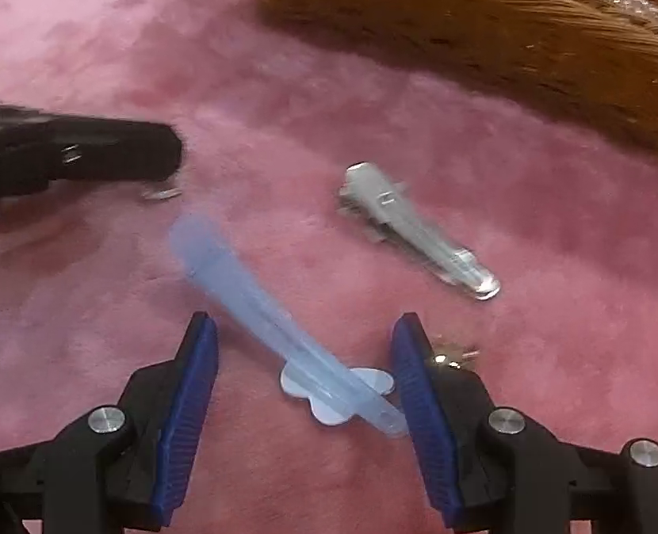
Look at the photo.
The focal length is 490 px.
Q: Which is at less depth: the spot at (473,199) or the spot at (379,32)?
A: the spot at (473,199)
Q: Can you tell how far the spot at (358,204) is from the camera? A rough figure will do.
A: 144 millimeters
Q: distance from camera to the spot at (154,165)? A rough figure will do.
A: 140 millimeters
Q: Is the spot at (423,381) in front of the spot at (477,343), as seen from the camera? (Y/N)
A: Y
Q: Distance from the spot at (477,343) to the spot at (41,222)? A rough figure will do.
A: 144 millimeters
Q: I'd like the distance from the camera to the spot at (41,222). A rough figure will do.
A: 147 millimeters
Q: How far is the spot at (423,381) away from the spot at (154,165)? A rough figure will do.
A: 100 millimeters
